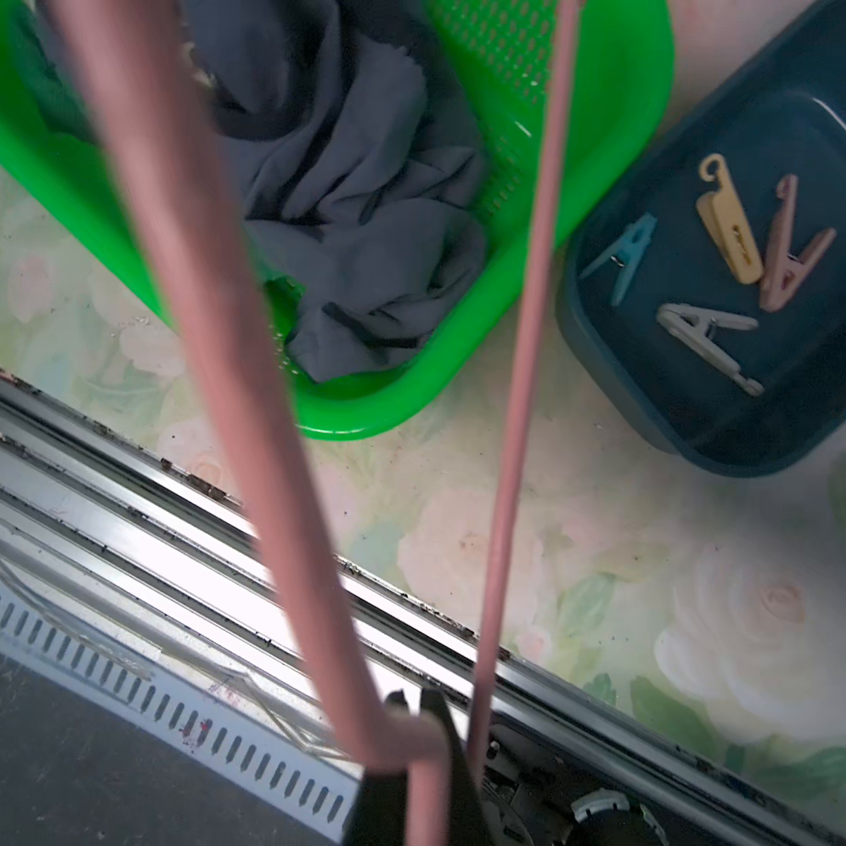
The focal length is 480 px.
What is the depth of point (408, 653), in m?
0.316
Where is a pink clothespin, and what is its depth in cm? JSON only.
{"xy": [786, 268], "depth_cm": 29.7}
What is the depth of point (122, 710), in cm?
32.1
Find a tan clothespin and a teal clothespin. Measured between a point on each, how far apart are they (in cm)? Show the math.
Tan clothespin: at (720, 204), depth ≈ 28.2 cm
Teal clothespin: at (626, 251), depth ≈ 30.2 cm
Difference in the image plane ≈ 5.0 cm
Depth difference = 30.2 − 28.2 = 2.0 cm
Total distance = √(difference in the image plane² + depth difference²) = √(5.0² + 2.0²) = 5.4 cm
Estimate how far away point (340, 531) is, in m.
0.319
